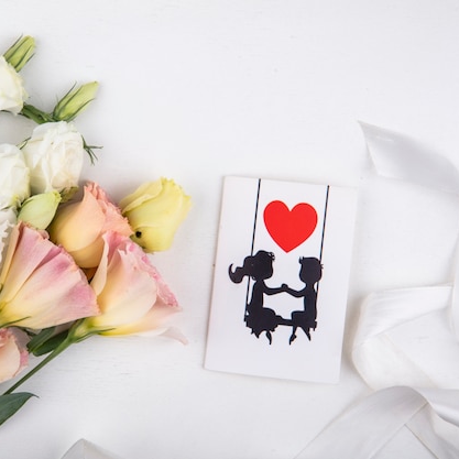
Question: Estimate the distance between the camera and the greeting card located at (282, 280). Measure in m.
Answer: around 0.784 m

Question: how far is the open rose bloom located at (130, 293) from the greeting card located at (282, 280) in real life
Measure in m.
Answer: around 0.136 m

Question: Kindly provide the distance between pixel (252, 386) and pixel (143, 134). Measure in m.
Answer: around 0.202 m

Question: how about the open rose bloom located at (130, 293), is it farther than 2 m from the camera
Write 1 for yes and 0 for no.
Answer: 0

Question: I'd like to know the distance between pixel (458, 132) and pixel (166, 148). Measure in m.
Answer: around 0.216 m

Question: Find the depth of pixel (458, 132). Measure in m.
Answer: around 0.793 m

